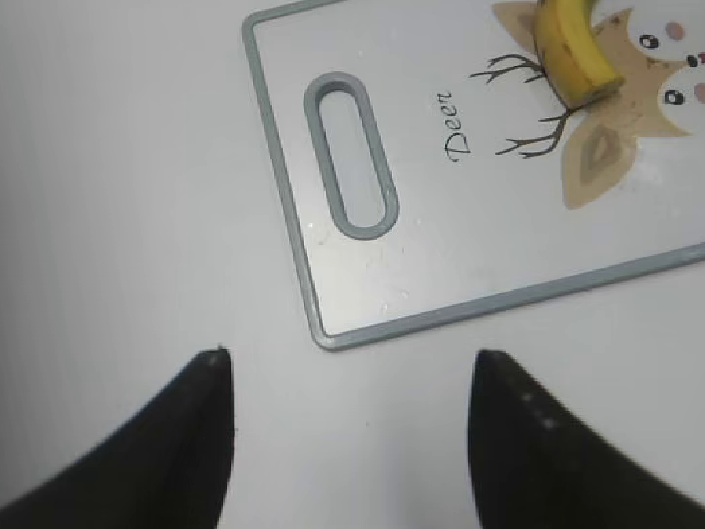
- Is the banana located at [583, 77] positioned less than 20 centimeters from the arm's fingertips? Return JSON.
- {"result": false}
